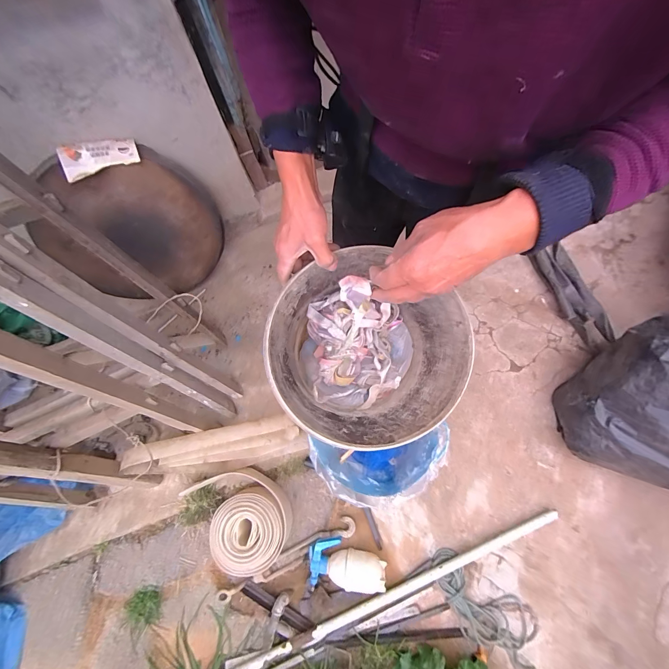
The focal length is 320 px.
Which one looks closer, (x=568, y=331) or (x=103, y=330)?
(x=103, y=330)

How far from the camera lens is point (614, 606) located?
1.046m

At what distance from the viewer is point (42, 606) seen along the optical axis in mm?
1060

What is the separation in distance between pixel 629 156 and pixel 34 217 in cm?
97.2

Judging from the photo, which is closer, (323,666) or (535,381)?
(323,666)

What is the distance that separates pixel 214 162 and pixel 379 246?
84.8 cm

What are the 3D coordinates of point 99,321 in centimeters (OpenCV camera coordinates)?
(-50.2, -2.8, 67.8)

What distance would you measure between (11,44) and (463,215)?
99.0cm

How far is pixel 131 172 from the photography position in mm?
932

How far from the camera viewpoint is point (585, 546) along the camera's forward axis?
1.112 metres

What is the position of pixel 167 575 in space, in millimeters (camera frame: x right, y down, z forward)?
(-570, 821, 1083)

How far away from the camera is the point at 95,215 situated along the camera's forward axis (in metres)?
0.944

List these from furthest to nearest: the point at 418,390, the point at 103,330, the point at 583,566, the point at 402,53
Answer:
the point at 583,566 > the point at 103,330 > the point at 418,390 > the point at 402,53

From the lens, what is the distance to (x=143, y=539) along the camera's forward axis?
1115mm

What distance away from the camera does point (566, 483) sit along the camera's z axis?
3.784 feet

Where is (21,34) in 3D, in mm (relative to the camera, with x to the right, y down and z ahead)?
(-642, -615, 652)

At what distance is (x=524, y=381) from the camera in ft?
4.100

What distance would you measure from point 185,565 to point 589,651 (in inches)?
53.39

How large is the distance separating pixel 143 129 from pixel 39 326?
2.995ft

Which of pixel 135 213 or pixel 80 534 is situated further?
pixel 80 534

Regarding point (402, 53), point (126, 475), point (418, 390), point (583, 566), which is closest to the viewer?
point (402, 53)

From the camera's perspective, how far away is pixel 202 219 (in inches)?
44.67

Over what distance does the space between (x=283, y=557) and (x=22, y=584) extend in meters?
0.889
